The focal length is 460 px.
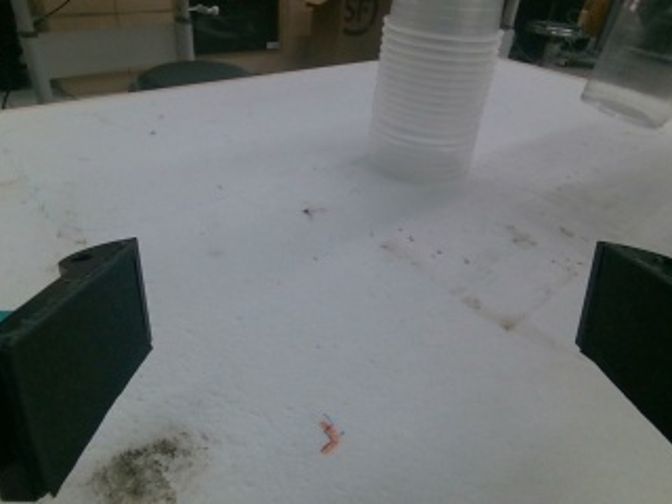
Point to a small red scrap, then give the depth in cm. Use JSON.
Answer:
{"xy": [332, 435], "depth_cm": 14.3}

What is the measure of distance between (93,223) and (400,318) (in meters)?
0.160

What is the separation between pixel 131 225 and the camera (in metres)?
0.229

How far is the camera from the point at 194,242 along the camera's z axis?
0.726 ft

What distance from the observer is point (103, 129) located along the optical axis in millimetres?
329

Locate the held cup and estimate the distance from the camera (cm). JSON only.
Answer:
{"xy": [645, 64], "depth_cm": 26.0}

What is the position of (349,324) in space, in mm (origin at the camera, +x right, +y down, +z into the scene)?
(5, 29, 185)

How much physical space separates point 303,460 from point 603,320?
0.091 m

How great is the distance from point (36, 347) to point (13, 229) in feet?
0.650

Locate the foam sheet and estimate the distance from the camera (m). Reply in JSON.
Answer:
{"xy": [297, 276], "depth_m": 0.207}

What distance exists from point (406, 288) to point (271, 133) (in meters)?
0.194

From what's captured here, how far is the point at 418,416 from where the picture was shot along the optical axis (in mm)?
152

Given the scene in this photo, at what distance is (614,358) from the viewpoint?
0.294ft

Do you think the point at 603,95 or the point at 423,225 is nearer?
the point at 423,225

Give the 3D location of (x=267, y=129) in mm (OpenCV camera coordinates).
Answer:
(-53, -95, 352)

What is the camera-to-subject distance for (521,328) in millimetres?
192

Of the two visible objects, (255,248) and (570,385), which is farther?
(255,248)

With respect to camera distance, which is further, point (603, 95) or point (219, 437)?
point (603, 95)

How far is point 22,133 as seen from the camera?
0.310 meters

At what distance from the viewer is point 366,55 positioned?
2.567m
